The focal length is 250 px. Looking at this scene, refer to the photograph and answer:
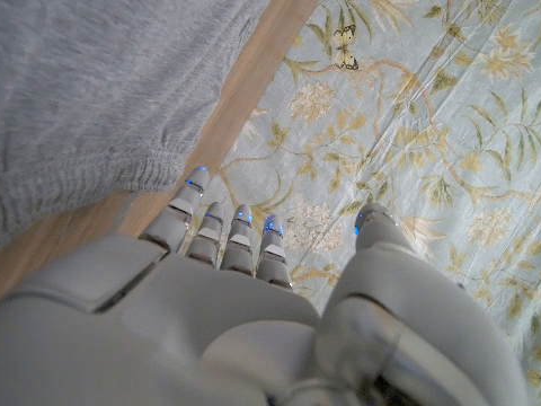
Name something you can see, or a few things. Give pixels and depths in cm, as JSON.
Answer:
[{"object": "elastic waistband", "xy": [65, 193], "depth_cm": 14.4}]

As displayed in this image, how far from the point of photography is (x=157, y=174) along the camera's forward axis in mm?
217

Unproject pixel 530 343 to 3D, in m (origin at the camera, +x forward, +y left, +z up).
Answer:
(0.517, -0.523, -0.263)

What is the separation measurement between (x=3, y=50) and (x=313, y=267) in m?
0.49

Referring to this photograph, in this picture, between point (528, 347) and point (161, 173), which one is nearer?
point (161, 173)

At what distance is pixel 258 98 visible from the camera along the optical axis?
0.51 m

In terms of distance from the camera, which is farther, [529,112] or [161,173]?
[529,112]

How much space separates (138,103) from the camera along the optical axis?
15.6 centimetres

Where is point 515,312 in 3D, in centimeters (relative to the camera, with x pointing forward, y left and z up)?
(51.8, -49.3, -20.6)

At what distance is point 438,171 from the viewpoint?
0.52m

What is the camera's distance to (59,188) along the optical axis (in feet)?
0.45

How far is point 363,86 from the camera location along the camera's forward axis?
1.704 feet

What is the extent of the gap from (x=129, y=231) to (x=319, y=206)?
351 millimetres

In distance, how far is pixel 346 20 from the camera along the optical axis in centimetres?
52.1

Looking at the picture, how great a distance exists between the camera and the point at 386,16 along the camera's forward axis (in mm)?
523

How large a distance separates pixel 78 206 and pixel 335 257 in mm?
448

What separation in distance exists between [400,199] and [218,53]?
0.44m
